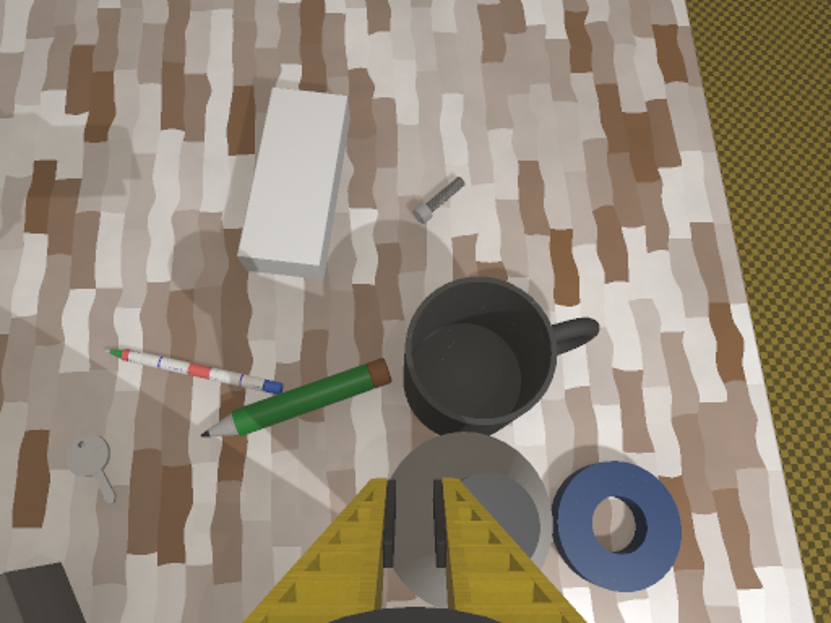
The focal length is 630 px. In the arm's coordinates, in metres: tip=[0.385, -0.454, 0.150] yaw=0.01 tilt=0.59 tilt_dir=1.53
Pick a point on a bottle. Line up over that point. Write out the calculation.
Bottle: pixel (486, 487)
Spot straight below the gripper: (408, 493)
Offset right in the picture ~ 0.023 m
Offset up in the picture ~ 0.001 m
Picture right, in the arm's axes = (cos(yaw), sin(yaw)) = (cos(0.01), sin(0.01)) = (1.000, 0.010)
Picture up, in the arm's axes = (-sin(yaw), cos(yaw)) = (-0.010, 1.000)
Move = offset right * picture right + offset up * picture up = 0.023 * (1.000, 0.010) + 0.001 * (-0.010, 1.000) = (0.023, 0.001) m
Goal = tip + move = (0.385, -0.454) + (0.023, 0.001) = (0.408, -0.453) m
Distance to move = sqrt(0.023**2 + 0.001**2) = 0.023 m
Lined up already (within 0.02 m)? 0.023 >= 0.02, so no
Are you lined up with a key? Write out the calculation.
Key: pixel (91, 461)
Spot straight below the gripper: (408, 493)
Offset right in the picture ~ -0.186 m
Offset up in the picture ~ 0.021 m
Picture right, in the arm's axes = (cos(yaw), sin(yaw)) = (cos(0.01), sin(0.01)) = (1.000, 0.010)
Picture up, in the arm's axes = (-sin(yaw), cos(yaw)) = (-0.010, 1.000)
Move = offset right * picture right + offset up * picture up = -0.186 * (1.000, 0.010) + 0.021 * (-0.010, 1.000) = (-0.186, 0.019) m
Goal = tip + move = (0.385, -0.454) + (-0.186, 0.019) = (0.199, -0.435) m
Distance to move = sqrt((-0.186)**2 + 0.019**2) = 0.187 m
Lined up (within 0.02 m)? 0.187 >= 0.02, so no
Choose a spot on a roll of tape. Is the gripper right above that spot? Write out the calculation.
Roll of tape: pixel (646, 539)
Spot straight below the gripper: (408, 493)
Offset right in the picture ~ 0.140 m
Offset up in the picture ~ -0.024 m
Picture right, in the arm's axes = (cos(yaw), sin(yaw)) = (cos(0.01), sin(0.01)) = (1.000, 0.010)
Picture up, in the arm's axes = (-sin(yaw), cos(yaw)) = (-0.010, 1.000)
Move = offset right * picture right + offset up * picture up = 0.140 * (1.000, 0.010) + (-0.024) * (-0.010, 1.000) = (0.140, -0.023) m
Goal = tip + move = (0.385, -0.454) + (0.140, -0.023) = (0.525, -0.477) m
Distance to move = sqrt(0.140**2 + (-0.023)**2) = 0.142 m
Lined up (within 0.02 m)? 0.142 >= 0.02, so no
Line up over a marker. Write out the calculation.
Marker: pixel (302, 399)
Spot straight below the gripper: (408, 493)
Offset right in the picture ~ -0.060 m
Offset up in the picture ~ 0.056 m
Picture right, in the arm's axes = (cos(yaw), sin(yaw)) = (cos(0.01), sin(0.01)) = (1.000, 0.010)
Picture up, in the arm's axes = (-sin(yaw), cos(yaw)) = (-0.010, 1.000)
Move = offset right * picture right + offset up * picture up = -0.060 * (1.000, 0.010) + 0.056 * (-0.010, 1.000) = (-0.061, 0.055) m
Goal = tip + move = (0.385, -0.454) + (-0.061, 0.055) = (0.324, -0.399) m
Distance to move = sqrt((-0.061)**2 + 0.055**2) = 0.082 m
Lined up already (within 0.02 m)? 0.082 >= 0.02, so no
